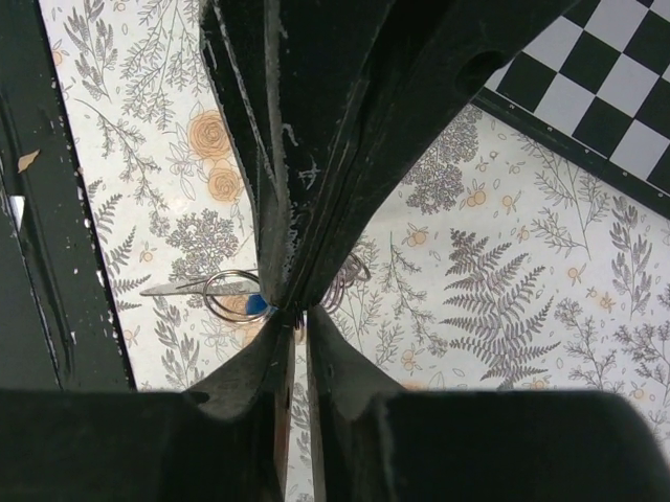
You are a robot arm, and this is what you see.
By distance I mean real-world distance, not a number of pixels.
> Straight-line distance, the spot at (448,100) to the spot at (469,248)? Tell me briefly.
Around 32.7 cm.
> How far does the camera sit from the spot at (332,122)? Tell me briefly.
8.4 cm.
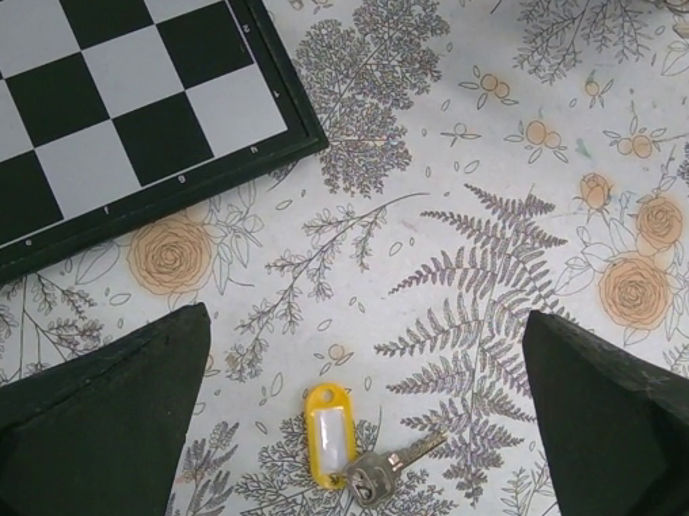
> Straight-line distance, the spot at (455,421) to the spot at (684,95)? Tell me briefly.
Around 22.2 cm.
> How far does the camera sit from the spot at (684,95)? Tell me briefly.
31.7 cm.
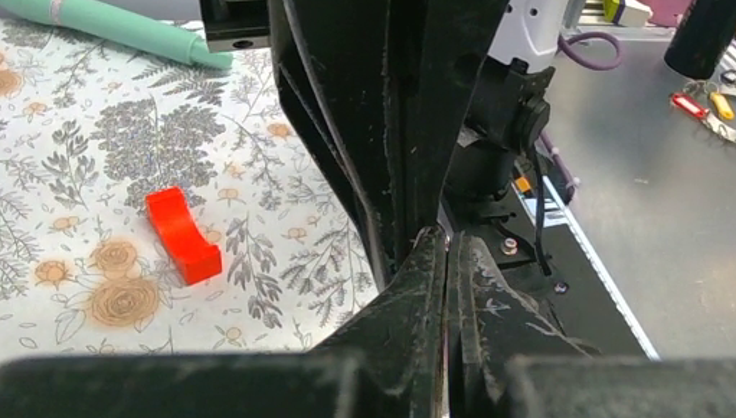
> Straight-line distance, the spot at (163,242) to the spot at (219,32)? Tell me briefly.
Around 32.9 cm.
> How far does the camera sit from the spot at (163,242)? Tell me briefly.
48.3 cm.
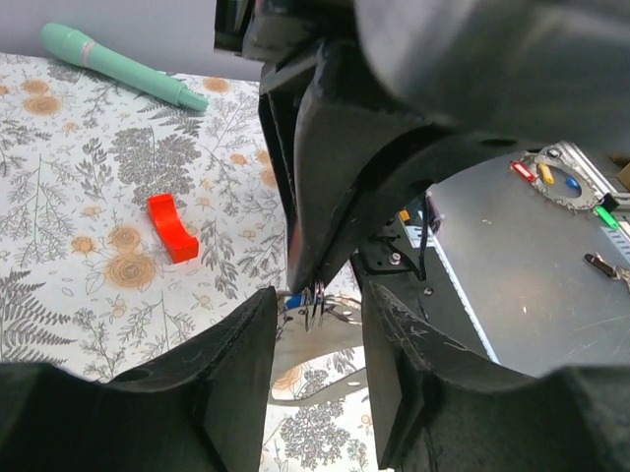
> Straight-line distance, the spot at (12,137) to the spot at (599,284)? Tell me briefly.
Around 77.9 cm.
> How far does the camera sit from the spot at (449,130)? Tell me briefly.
8.7 cm.
